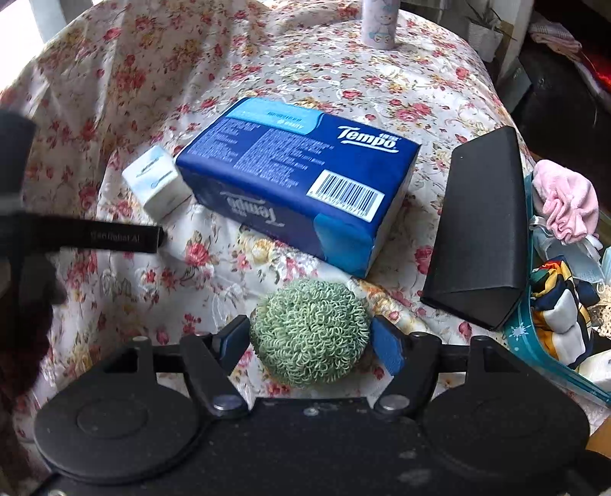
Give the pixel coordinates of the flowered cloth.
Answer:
column 267, row 76
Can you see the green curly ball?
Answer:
yes
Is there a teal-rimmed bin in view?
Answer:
yes
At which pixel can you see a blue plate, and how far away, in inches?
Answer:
No blue plate in view, so I can't say.
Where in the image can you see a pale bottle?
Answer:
column 379, row 22
